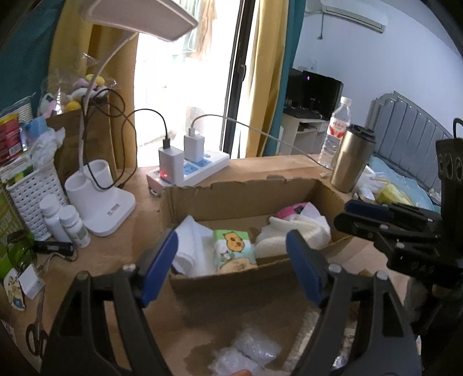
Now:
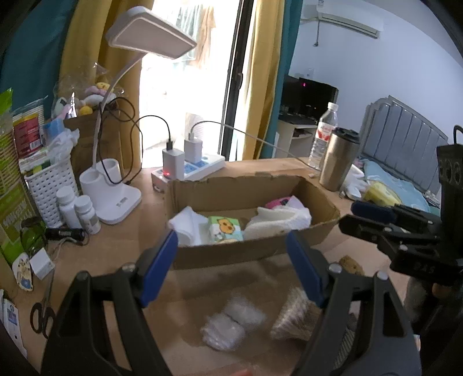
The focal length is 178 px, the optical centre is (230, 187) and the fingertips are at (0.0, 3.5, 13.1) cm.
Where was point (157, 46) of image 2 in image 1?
[150, 24]
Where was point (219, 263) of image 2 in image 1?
[227, 286]
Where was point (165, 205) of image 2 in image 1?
[160, 217]
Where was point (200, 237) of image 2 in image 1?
[204, 253]
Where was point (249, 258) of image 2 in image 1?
[261, 279]
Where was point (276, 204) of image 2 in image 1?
[291, 213]
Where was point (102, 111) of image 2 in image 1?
[86, 107]
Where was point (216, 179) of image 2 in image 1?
[222, 184]
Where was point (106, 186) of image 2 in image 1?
[95, 192]
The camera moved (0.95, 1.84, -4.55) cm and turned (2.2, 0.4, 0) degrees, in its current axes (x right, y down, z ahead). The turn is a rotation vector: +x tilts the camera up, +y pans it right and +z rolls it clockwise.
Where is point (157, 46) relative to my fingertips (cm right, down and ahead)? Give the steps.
Same point in image 1: (150, 24)
Lens distortion: too large to triangulate
Estimated depth ≈ 14.7 cm
Right of the camera ≈ -8.6 cm
Down from the camera ≈ -16.6 cm
Offset = (right, down, depth) − fingertips = (-8.6, -16.6, 14.7) − (0.0, 3.5, 13.1) = (-8.6, -20.1, 1.6) cm
Is that point where the fingertips would close? no
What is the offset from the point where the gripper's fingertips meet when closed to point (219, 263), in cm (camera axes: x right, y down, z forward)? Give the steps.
Same point in image 1: (227, 286)
Lens distortion: too large to triangulate
Estimated depth ≈ 22.2 cm
Right of the camera ≈ -1.5 cm
Down from the camera ≈ 10.2 cm
Offset = (right, down, depth) − fingertips = (-1.5, 10.2, 22.2) − (0.0, 3.5, 13.1) = (-1.5, 6.7, 9.1) cm
Is that point where the fingertips would close? no
